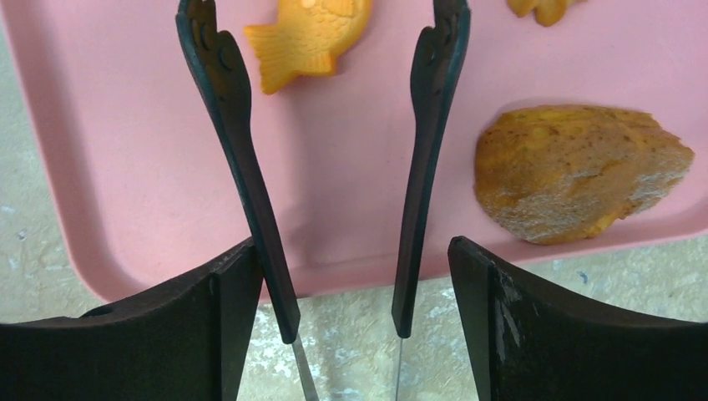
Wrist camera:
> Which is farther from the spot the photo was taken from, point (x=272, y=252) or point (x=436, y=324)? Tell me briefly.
Point (x=436, y=324), it's more distant.
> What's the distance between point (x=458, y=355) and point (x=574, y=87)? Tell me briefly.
Close to 139 millimetres.
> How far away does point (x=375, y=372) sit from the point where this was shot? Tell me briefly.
Estimated at 183 millimetres.
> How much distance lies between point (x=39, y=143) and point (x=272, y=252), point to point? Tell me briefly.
Around 113 millimetres.
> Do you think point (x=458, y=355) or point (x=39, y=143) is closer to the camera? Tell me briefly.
Looks like point (x=39, y=143).
